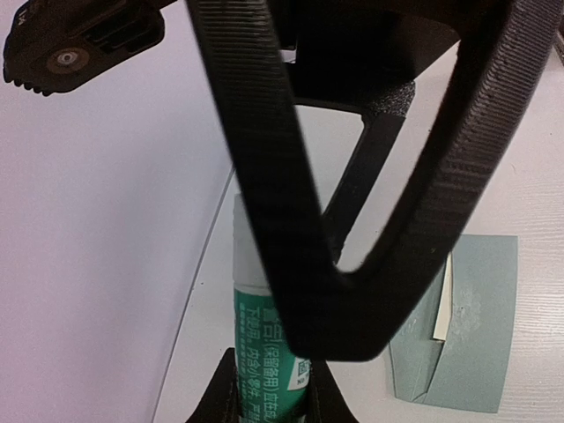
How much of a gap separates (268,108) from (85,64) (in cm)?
9.0

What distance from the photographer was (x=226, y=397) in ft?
0.204

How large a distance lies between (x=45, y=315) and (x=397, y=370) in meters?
0.524

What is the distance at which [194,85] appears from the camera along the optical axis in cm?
61.8

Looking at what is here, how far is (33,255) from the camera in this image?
14.05 inches

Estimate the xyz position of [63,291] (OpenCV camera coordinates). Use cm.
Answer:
(-34.2, 13.8, 39.3)

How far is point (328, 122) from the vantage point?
58.0cm

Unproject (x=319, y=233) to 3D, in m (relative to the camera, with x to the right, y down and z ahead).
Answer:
(0.006, 0.004, 0.041)

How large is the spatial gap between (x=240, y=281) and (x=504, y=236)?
0.389 meters

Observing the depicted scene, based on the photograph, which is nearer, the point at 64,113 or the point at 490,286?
the point at 490,286

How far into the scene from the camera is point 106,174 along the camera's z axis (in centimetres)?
46.3

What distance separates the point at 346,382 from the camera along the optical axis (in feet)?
1.119

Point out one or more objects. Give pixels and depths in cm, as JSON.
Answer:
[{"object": "glue stick", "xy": [261, 326], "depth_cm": 6.2}]

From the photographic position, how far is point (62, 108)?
390mm

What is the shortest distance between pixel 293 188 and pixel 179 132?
0.603 metres

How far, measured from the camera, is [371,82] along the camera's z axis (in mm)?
98

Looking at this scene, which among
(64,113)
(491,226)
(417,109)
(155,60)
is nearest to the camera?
(491,226)

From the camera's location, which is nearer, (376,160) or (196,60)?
(376,160)
